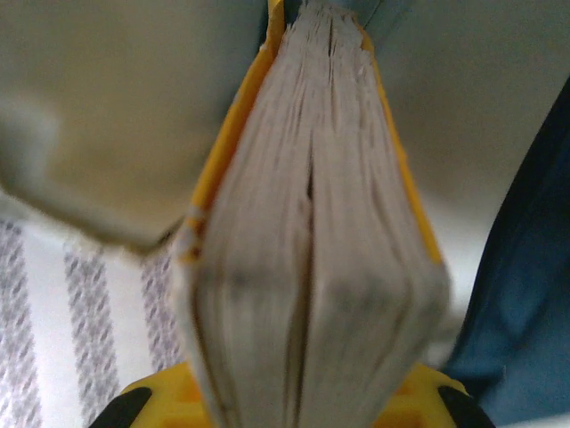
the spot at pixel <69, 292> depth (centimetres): 65.7
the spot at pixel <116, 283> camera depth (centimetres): 69.9
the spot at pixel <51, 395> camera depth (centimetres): 61.4
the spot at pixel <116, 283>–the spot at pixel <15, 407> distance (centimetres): 24.8
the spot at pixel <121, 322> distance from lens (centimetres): 69.1
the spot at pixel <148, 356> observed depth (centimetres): 70.2
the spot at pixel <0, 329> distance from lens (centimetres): 59.9
